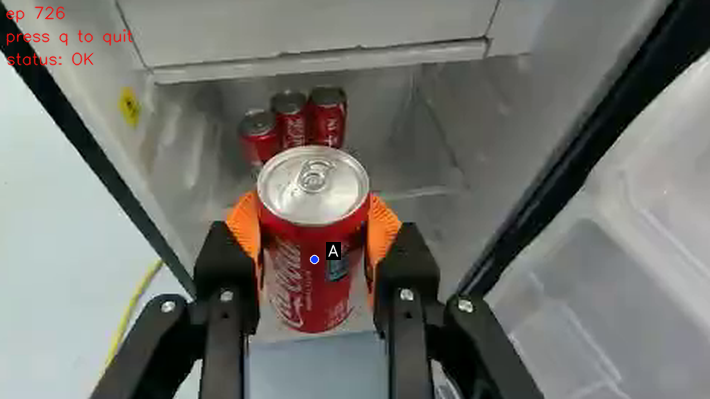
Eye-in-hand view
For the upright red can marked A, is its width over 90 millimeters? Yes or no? no
